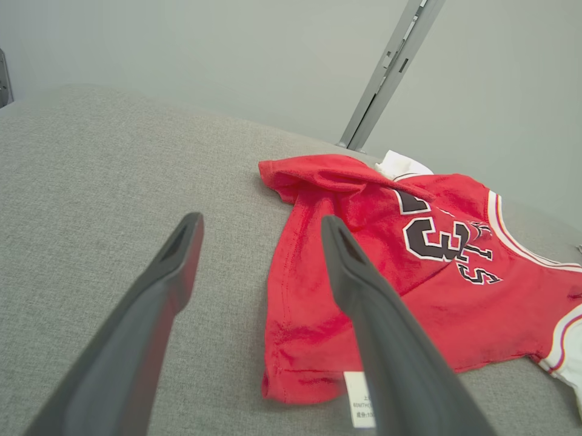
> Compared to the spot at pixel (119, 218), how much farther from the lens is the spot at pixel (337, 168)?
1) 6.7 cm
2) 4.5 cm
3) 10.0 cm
1)
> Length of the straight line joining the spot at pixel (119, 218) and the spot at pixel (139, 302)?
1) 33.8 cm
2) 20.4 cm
2)
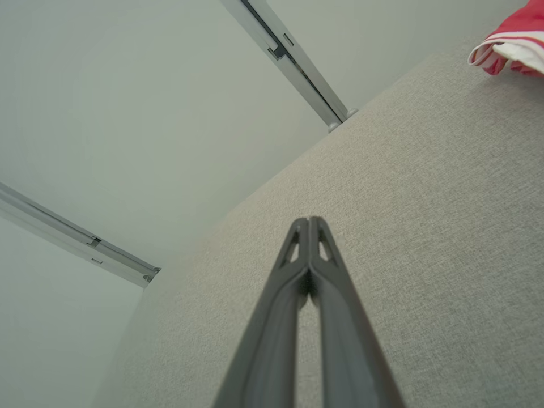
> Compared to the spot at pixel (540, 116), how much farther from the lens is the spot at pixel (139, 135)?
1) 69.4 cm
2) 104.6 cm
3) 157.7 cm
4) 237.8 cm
1)
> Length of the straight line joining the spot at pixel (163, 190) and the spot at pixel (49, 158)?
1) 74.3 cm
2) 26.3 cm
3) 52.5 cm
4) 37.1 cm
4)
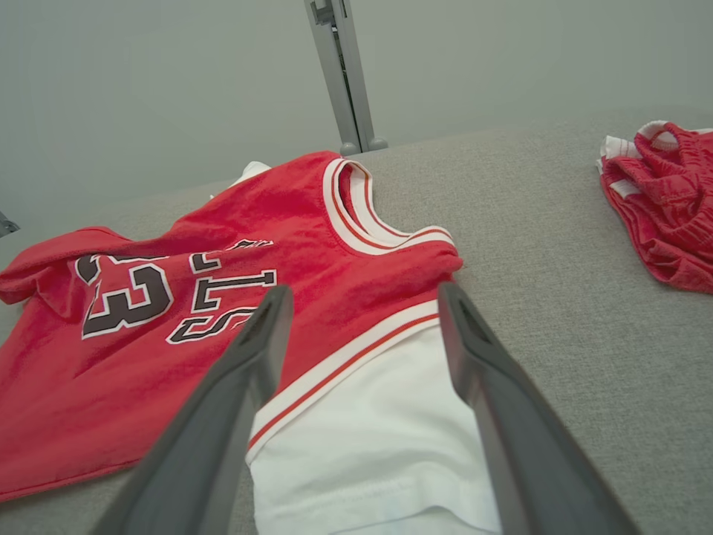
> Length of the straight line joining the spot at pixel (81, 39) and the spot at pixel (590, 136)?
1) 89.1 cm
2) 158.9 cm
1)
